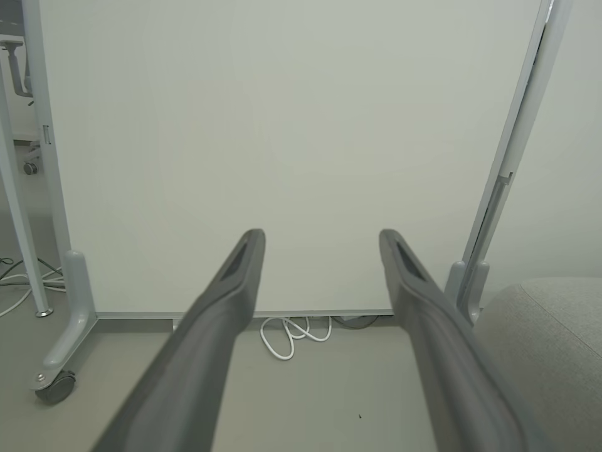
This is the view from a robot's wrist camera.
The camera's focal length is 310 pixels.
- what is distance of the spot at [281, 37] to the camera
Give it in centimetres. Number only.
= 57.8
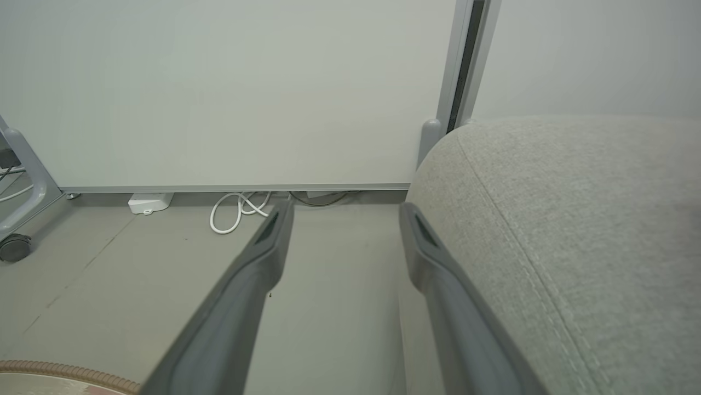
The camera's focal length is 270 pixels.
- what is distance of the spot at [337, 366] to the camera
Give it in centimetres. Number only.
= 40.8
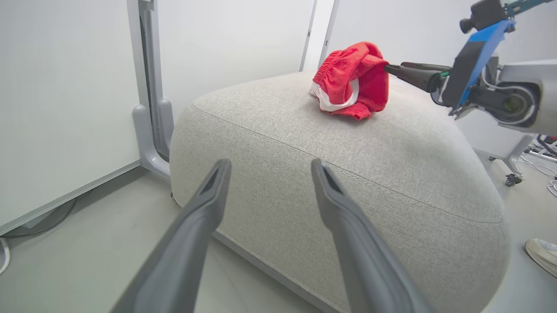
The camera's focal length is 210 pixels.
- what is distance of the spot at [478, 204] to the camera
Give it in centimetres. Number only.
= 24.0
